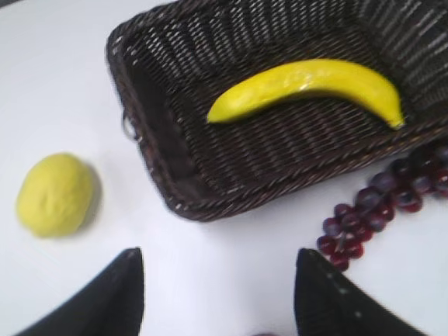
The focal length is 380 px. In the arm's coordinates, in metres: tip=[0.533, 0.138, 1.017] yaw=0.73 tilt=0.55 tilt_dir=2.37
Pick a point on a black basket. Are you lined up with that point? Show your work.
Black basket: at (154, 156)
Spot straight below the gripper: (225, 258)
Error right in the image ~ -0.061 m
Error up in the image ~ 0.088 m
Image right, in the arm's axes = (cos(yaw), sin(yaw)) = (cos(0.73), sin(0.73)) = (0.745, 0.667)
Image up, in the arm's axes = (-sin(yaw), cos(yaw)) = (-0.667, 0.745)
Move = error right * image right + error up * image up = -0.061 * (0.745, 0.667) + 0.088 * (-0.667, 0.745) = (-0.104, 0.025) m
Goal = tip + move = (0.533, 0.138) + (-0.104, 0.025) = (0.429, 0.163) m
Distance to move = sqrt((-0.104)**2 + 0.025**2) = 0.107 m
Lined up (within 0.02 m)? 0.107 >= 0.02, so no
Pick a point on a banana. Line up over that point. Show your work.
Banana: at (310, 84)
Spot straight below the gripper: (225, 258)
Error right in the image ~ 0.083 m
Error up in the image ~ 0.169 m
Image right, in the arm's axes = (cos(yaw), sin(yaw)) = (cos(0.73), sin(0.73)) = (0.745, 0.667)
Image up, in the arm's axes = (-sin(yaw), cos(yaw)) = (-0.667, 0.745)
Move = error right * image right + error up * image up = 0.083 * (0.745, 0.667) + 0.169 * (-0.667, 0.745) = (-0.051, 0.181) m
Goal = tip + move = (0.533, 0.138) + (-0.051, 0.181) = (0.482, 0.319) m
Distance to move = sqrt((-0.051)**2 + 0.181**2) = 0.188 m
Already lined up (within 0.02 m)? 0.188 >= 0.02, so no
